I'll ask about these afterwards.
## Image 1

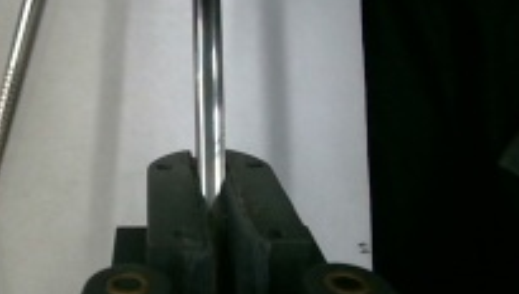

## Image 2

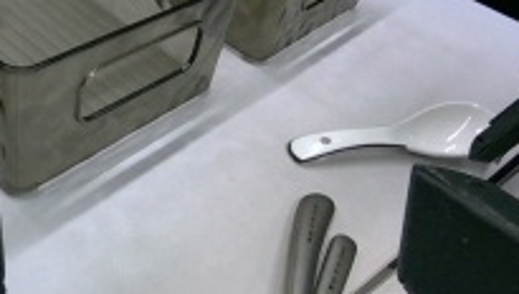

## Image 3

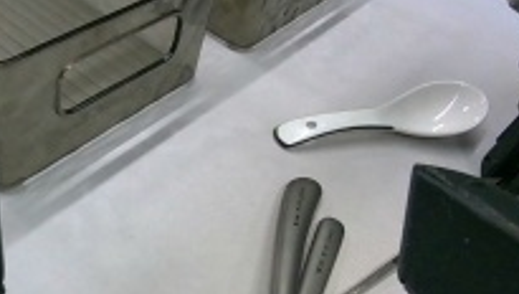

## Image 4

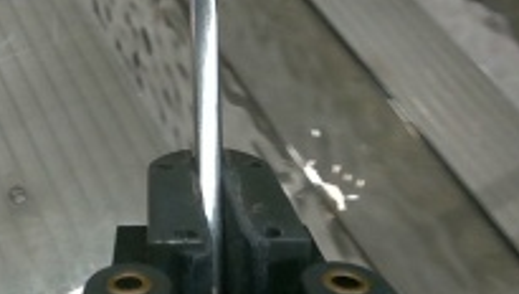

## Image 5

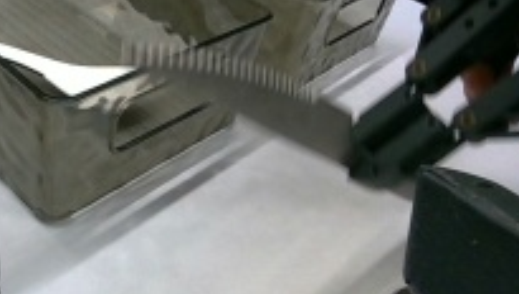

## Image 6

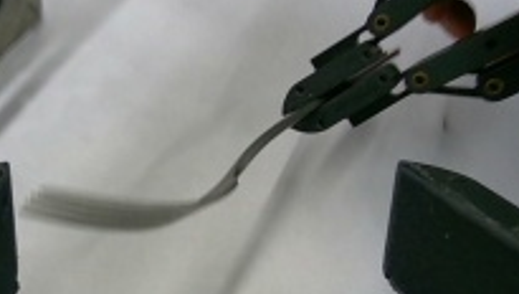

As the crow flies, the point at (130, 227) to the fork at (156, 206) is 1.4 cm.
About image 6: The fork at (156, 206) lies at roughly 22.3 cm from the camera.
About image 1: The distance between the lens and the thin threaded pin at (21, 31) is 15.7 cm.
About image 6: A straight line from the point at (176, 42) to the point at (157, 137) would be 6.0 cm long.
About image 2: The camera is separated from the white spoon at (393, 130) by 35.0 cm.
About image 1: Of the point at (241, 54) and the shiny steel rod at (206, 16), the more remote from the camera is the point at (241, 54).
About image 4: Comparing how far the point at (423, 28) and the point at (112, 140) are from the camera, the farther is the point at (423, 28).
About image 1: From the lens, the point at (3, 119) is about 14.9 cm away.
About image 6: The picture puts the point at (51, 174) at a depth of 21.7 cm.
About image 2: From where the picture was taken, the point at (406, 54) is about 44.7 cm away.
